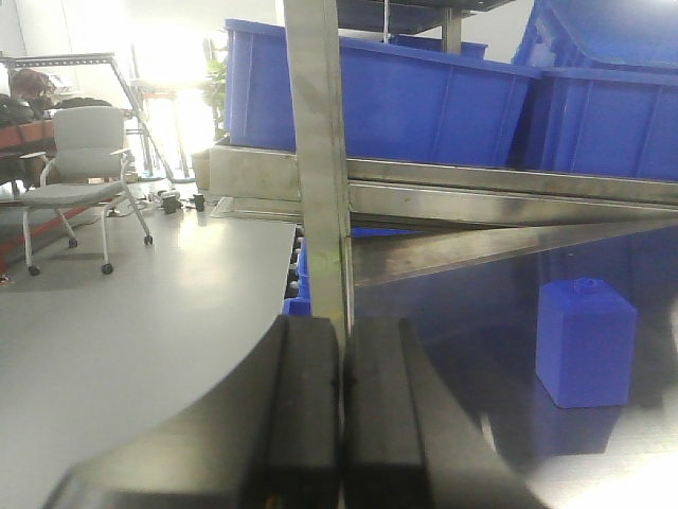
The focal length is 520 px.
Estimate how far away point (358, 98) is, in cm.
77.1
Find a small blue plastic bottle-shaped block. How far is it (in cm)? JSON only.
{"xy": [587, 320], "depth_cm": 31.7}
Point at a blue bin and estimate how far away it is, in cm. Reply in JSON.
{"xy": [422, 106], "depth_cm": 78.2}
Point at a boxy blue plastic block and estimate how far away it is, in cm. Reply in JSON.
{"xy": [599, 122], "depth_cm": 75.1}
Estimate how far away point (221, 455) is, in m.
0.07
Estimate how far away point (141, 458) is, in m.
0.06
